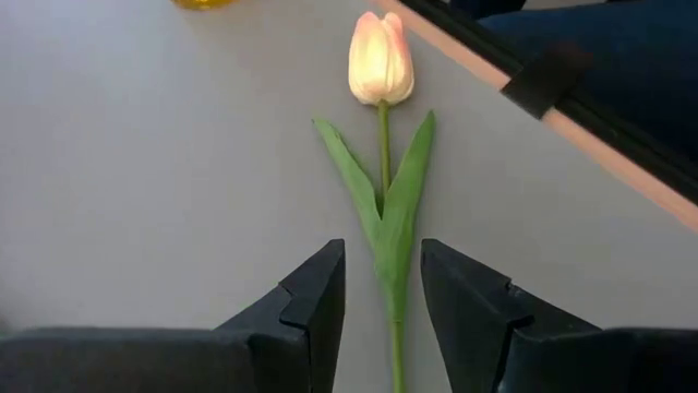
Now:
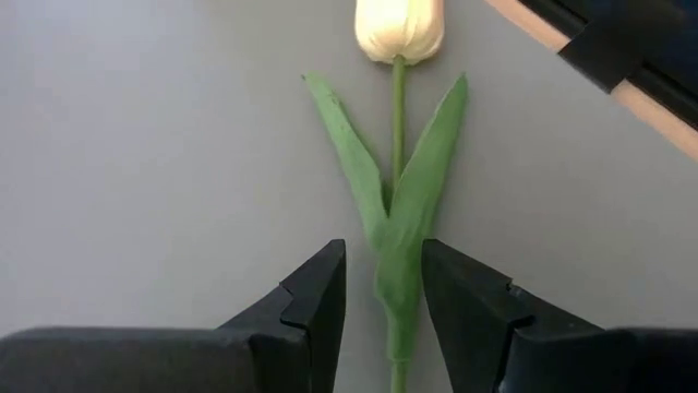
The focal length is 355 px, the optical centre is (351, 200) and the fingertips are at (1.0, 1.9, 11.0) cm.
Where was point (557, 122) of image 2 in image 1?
[503, 144]
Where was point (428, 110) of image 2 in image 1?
[407, 138]
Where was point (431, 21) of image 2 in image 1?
[404, 73]
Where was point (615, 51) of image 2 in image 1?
[544, 86]
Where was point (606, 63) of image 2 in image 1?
[538, 96]
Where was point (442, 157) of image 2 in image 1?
[419, 175]
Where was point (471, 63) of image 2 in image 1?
[437, 102]
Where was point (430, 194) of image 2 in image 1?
[412, 199]
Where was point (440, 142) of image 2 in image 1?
[416, 163]
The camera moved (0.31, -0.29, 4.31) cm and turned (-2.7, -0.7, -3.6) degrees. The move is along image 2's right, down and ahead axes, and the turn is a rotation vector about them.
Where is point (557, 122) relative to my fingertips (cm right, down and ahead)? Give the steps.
Same point in image 1: (503, 144)
Lens distortion: small
With the camera's turn undone = (503, 144) rotated by (2.7, 0.7, 3.6) degrees = (513, 136)
Parallax in x = 513 - 557 = -44 px
Pixels from centre = 513 - 351 = 162 px
Depth = (focal length * move right - pixels from centre * move ahead) / parallax = (355 * 0.31 - 162 * 4.31) / (-44) = (110.05 - 698.22) / (-44) = -588.17 / (-44) = 13.4 cm
Right of the camera = (x - centre x) * depth / focal length = (557 - 351) * 13.4 / 355 = 7.8 cm
Down from the camera = (y - centre y) * depth / focal length = (122 - 200) * 13.4 / 355 = -2.9 cm
From the fingertips = (right, down, depth) - fingertips = (7.8, -2.9, 13.4) - (1.0, 1.9, 11.0) = (6.8, -4.8, 2.4) cm
Between the fingers? no
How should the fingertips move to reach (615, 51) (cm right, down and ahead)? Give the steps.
Same point in image 1: (544, 86)
Lens distortion: small
With the camera's turn undone = (544, 86) rotated by (2.7, 0.7, 3.6) degrees = (560, 79)
Parallax in x = 560 - 615 = -55 px
Pixels from centre = 560 - 351 = 209 px
Depth = (focal length * move right - pixels from centre * move ahead) / parallax = (355 * 0.31 - 209 * 4.31) / (-55) = (110.05 - 900.79) / (-55) = -790.74 / (-55) = 14.4 cm
Right of the camera: about 10.9 cm
Down from the camera: about -6.1 cm
From the fingertips = (right, down, depth) - fingertips = (10.9, -6.1, 14.4) - (1.0, 1.9, 11.0) = (9.9, -8.0, 3.4) cm
Between the fingers? no
